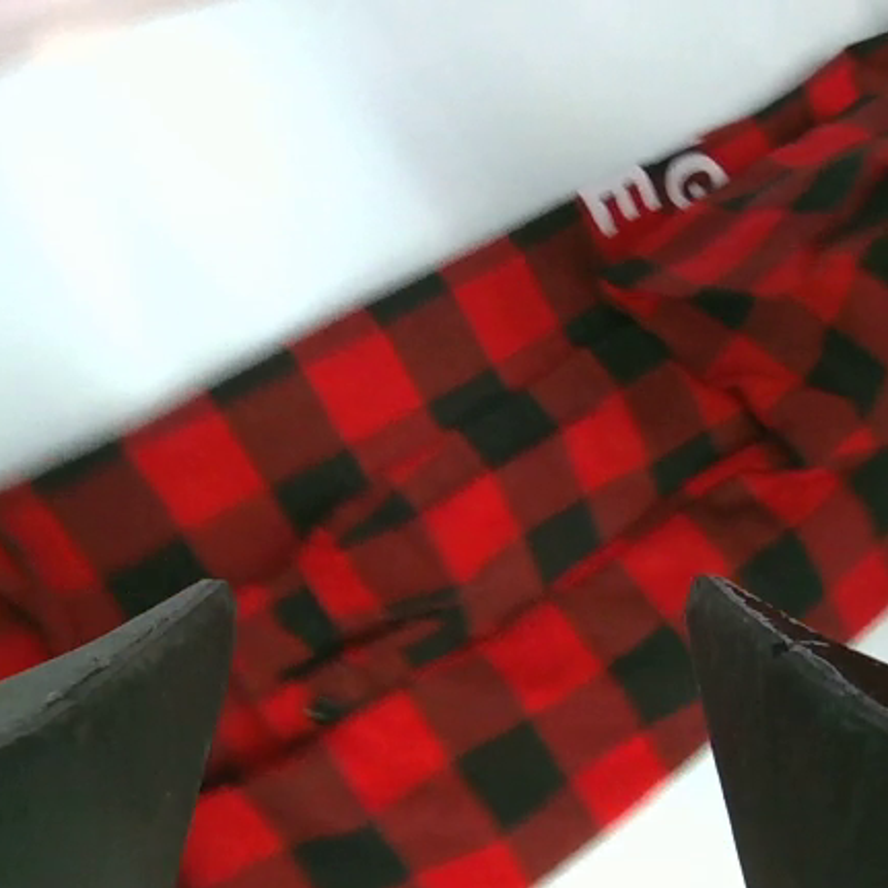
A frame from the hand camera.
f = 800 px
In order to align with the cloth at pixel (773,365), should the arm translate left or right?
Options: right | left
right
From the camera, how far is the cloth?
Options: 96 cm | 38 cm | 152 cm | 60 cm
38 cm
